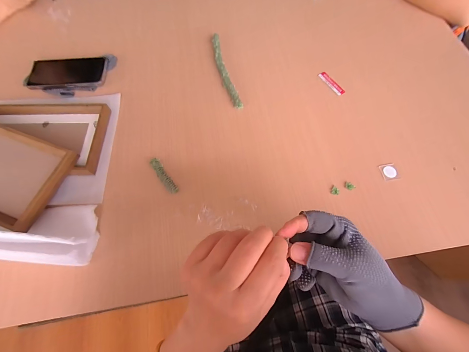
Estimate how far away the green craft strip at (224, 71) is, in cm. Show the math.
Edge pixels: (212, 35), (238, 108)
Real span ≈ 17.6 cm
Apparent span = √((238 - 212)² + (108 - 35)²) = 77 px
Focal length ≈ 220 px
Distance from the camera = focal length · real span / apparent span = 220 · 17.6 / 77 = 50.3 cm
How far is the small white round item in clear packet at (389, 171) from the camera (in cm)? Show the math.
Edge pixels: (385, 164), (392, 179)
Real span ≈ 3.1 cm
Apparent span = √((392 - 385)² + (179 - 164)²) = 17 px
Distance from the camera = focal length · real span / apparent span = 220 · 3.1 / 17 = 40.1 cm
